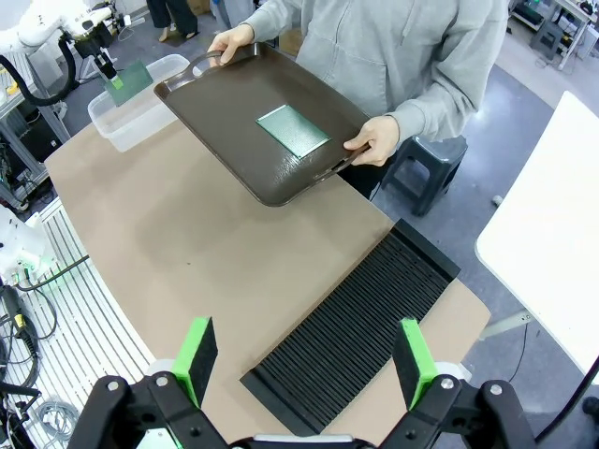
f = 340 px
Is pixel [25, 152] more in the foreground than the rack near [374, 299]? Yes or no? no
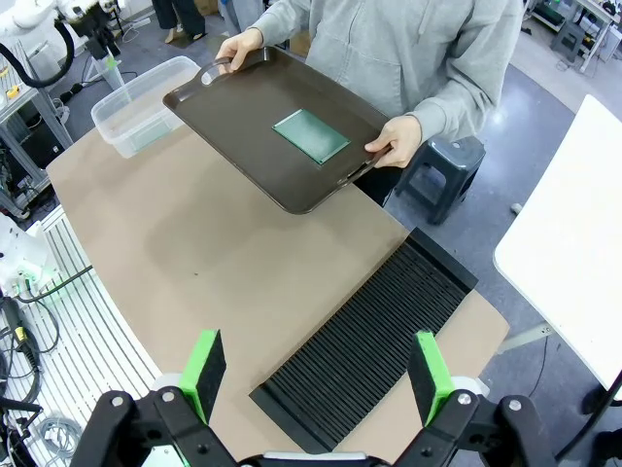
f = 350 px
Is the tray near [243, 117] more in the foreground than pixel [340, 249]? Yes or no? yes
